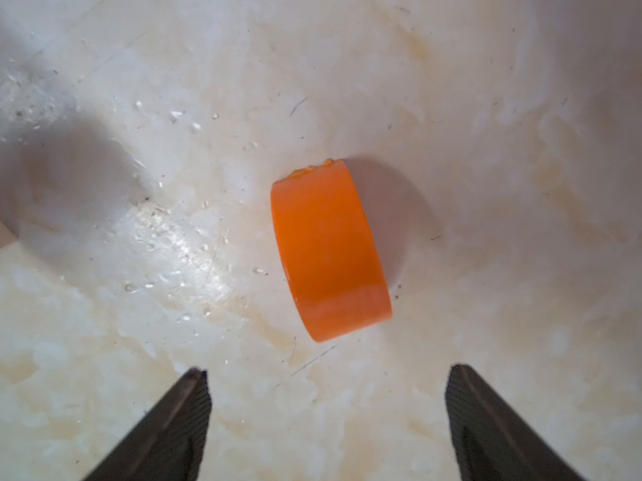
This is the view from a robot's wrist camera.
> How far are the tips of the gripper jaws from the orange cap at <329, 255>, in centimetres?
3.9 cm
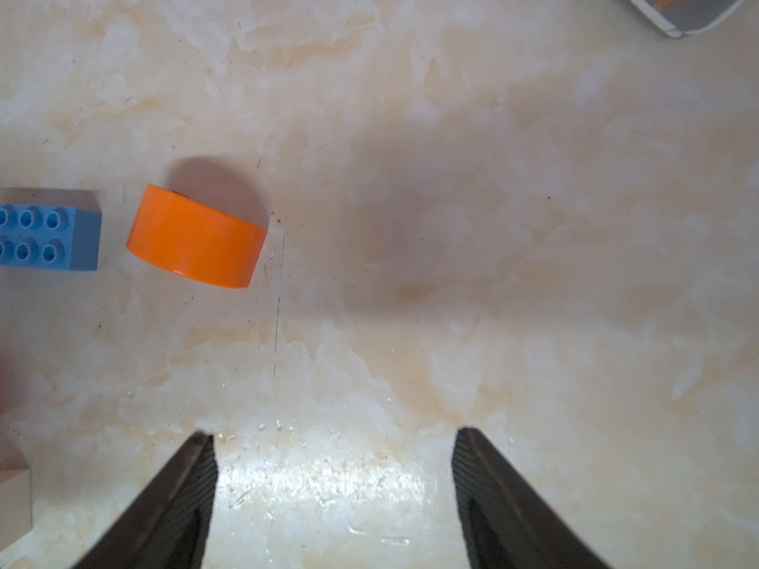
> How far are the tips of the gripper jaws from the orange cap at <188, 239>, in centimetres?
11.7 cm
